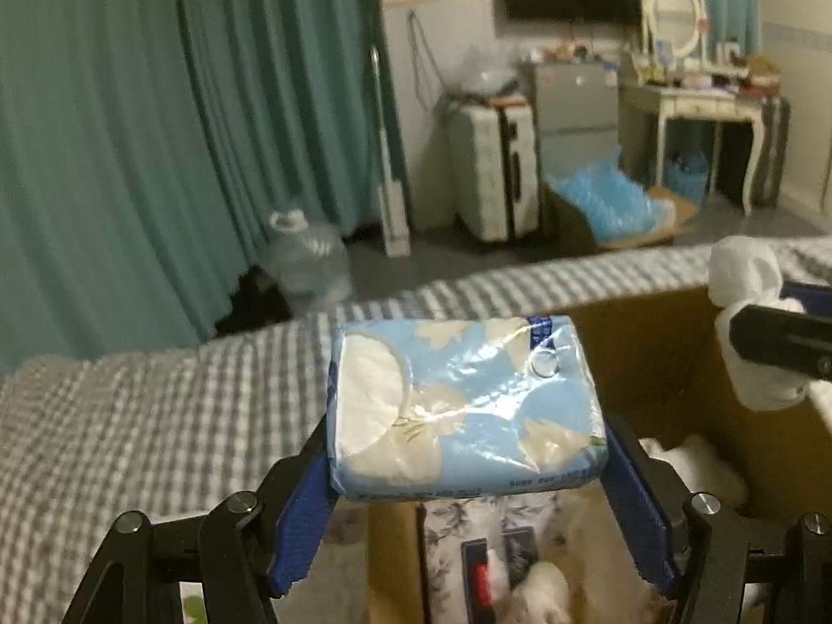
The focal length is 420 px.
Tell me if the blue flowered tissue pack is up or down from the suitcase at [492, 144] in this photo.
A. up
B. down
=> B.
in this photo, which way does the suitcase at [492, 144] have to slide to end up at the cardboard box at [653, 353]: right or left?
A. right
B. left
=> A.
Which way along the image's horizontal axis does the blue flowered tissue pack need to go to meet the cardboard box at [653, 353]? Pick left or right.
A. right
B. left
=> A.
If the gripper picked up the cardboard box at [653, 353], would it bring it closer to the camera or farther from the camera to place it at the blue flowered tissue pack?
A. closer
B. farther
=> A.
Look at the blue flowered tissue pack. Is the suitcase at [492, 144] farther from the camera than that, or closer?
A. farther
B. closer
=> A.
is the cardboard box at [653, 353] down or up from the suitcase at [492, 144] in the frame
A. up
B. down
=> B.
